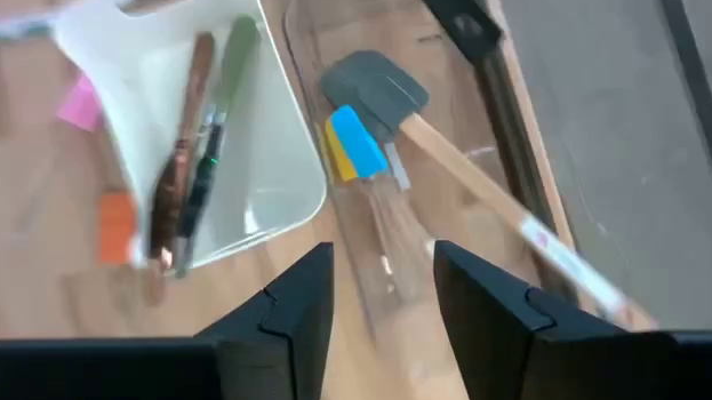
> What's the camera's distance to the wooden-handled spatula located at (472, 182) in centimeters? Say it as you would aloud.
Twenty-six centimetres
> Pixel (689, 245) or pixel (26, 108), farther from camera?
Pixel (689, 245)
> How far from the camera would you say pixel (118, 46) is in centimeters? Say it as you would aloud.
Twenty-nine centimetres
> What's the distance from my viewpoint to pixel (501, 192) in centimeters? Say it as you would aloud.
Twenty-five centimetres
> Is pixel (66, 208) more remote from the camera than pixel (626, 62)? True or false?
False
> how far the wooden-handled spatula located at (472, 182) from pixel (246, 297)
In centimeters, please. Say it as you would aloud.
Twenty-one centimetres
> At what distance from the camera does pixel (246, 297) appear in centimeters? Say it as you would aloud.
Thirty-two centimetres
